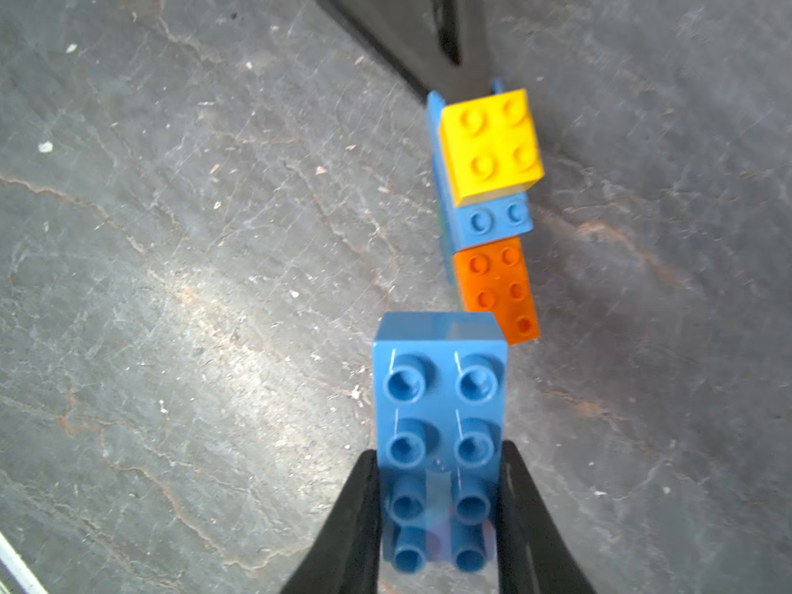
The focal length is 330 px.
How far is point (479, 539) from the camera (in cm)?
8.6
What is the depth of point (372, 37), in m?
0.123
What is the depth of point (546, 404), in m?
0.224
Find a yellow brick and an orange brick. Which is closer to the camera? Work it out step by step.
Yellow brick: at (488, 134), depth: about 12.4 cm
Orange brick: at (488, 267), depth: about 16.0 cm
Comparison: 12.4 < 16.0
Answer: yellow brick
